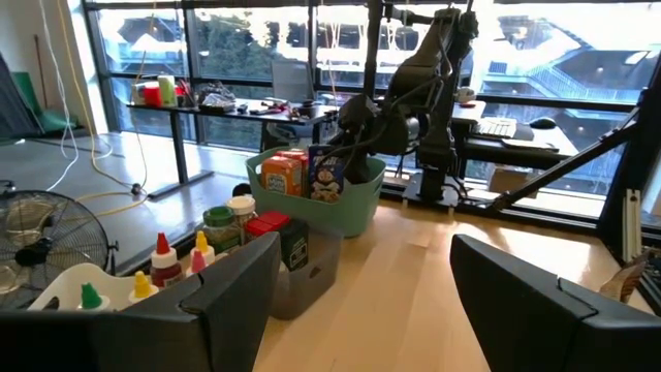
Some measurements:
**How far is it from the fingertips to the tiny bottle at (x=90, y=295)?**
The separation between the fingertips and the tiny bottle at (x=90, y=295) measures 0.313 m.

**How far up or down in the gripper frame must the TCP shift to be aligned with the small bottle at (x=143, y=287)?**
Looking through the wrist camera, the vertical separation between the gripper's forward line and the small bottle at (x=143, y=287) is 0.146 m down.

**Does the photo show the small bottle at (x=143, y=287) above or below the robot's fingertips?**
The small bottle at (x=143, y=287) appears below the robot's fingertips in the photo.

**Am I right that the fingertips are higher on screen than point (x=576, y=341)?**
Yes.

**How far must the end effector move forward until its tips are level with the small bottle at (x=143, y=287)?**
Along the tool axis, the small bottle at (x=143, y=287) sits beyond the tool tip by 0.175 m.

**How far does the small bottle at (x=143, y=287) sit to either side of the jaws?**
Seen from the wrist camera, the small bottle at (x=143, y=287) is offset from the fingertips by 0.197 m to the left.

